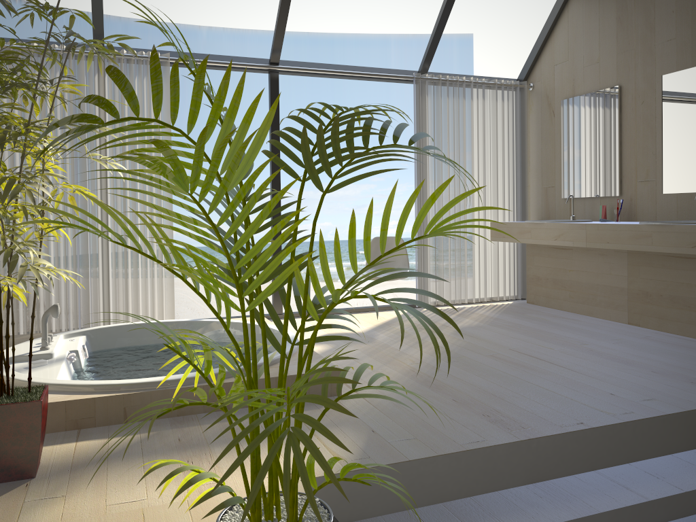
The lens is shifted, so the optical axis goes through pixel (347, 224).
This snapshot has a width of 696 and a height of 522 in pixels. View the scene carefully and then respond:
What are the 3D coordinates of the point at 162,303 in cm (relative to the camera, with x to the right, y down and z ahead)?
(-141, 60, 456)

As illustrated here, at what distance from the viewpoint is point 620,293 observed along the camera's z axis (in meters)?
4.61

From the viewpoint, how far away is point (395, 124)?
51.6ft

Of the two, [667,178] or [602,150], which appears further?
[602,150]

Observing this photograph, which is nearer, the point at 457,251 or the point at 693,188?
the point at 693,188

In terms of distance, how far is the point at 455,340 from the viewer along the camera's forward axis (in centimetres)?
409

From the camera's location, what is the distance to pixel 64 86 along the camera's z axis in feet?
7.64

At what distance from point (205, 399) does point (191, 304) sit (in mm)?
14179

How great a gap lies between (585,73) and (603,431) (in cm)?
355

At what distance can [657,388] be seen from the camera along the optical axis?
2922mm

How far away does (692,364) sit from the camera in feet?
11.0

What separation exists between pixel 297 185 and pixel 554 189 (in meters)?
10.5

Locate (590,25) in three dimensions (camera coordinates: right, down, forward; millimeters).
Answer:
(2027, -1668, 5033)

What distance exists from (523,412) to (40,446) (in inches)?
74.3

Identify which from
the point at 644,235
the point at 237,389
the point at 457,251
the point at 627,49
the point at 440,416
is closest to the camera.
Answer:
the point at 237,389

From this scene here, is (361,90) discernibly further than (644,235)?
Yes

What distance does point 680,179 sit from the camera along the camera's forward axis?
426cm

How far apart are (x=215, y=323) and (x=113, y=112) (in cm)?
334

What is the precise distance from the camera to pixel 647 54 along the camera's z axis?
450cm

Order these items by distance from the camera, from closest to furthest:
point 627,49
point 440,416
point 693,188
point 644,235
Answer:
1. point 440,416
2. point 644,235
3. point 693,188
4. point 627,49

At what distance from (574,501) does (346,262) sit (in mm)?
13548

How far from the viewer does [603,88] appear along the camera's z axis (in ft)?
16.1

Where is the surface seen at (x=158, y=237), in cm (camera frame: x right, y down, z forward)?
(-34, 2, 108)
